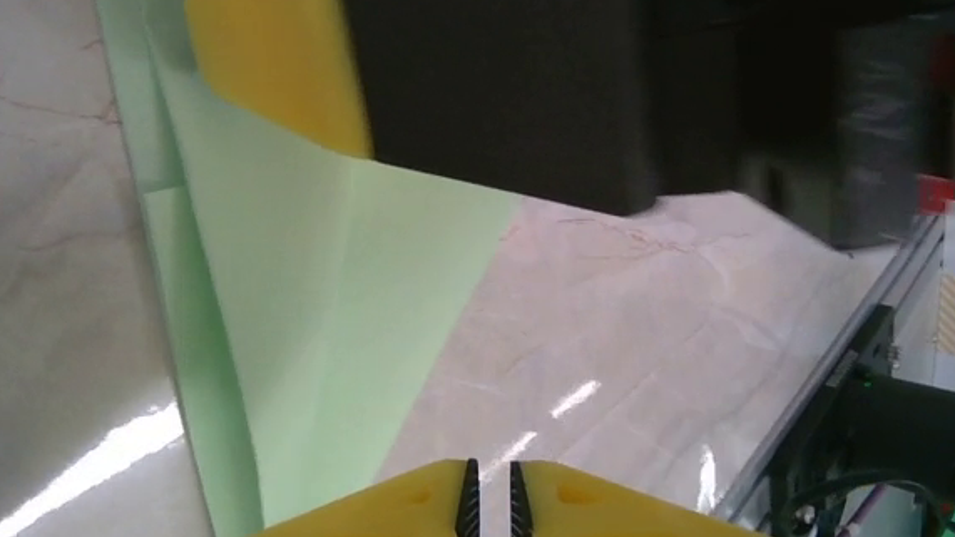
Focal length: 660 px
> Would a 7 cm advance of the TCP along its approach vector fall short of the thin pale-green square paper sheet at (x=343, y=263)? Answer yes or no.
No.
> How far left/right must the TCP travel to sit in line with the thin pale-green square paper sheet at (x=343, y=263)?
It comes to 3.0 cm to the left.
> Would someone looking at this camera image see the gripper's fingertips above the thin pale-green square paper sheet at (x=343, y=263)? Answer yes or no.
No.
